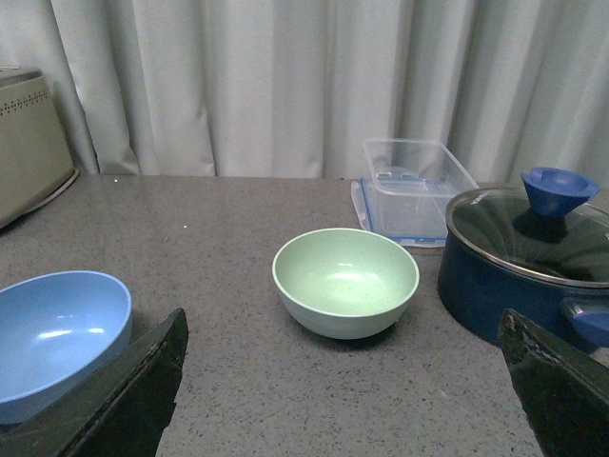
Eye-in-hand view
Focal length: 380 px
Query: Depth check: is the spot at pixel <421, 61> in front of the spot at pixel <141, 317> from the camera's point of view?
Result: no
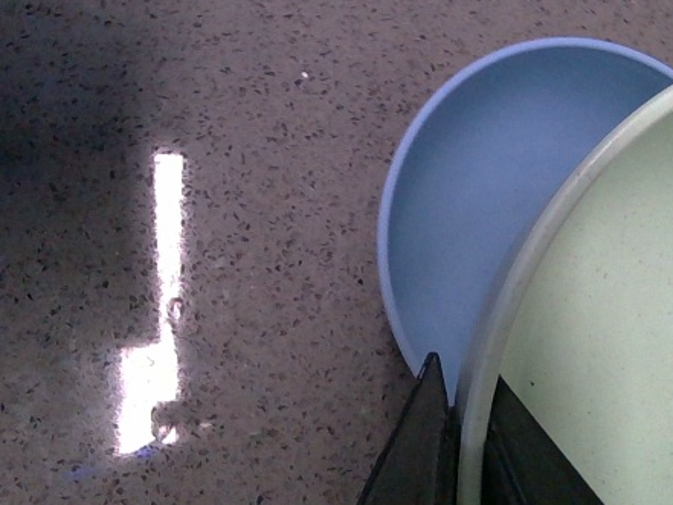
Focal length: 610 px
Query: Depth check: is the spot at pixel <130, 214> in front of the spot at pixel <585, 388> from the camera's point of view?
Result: no
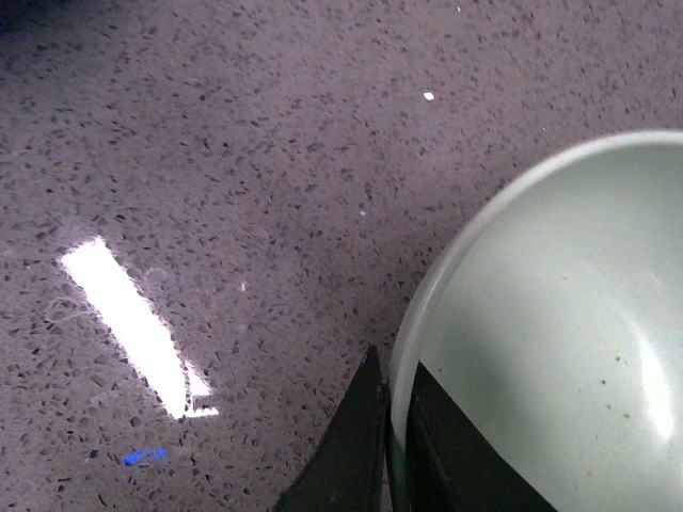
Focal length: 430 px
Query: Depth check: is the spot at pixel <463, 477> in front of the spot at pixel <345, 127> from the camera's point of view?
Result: yes
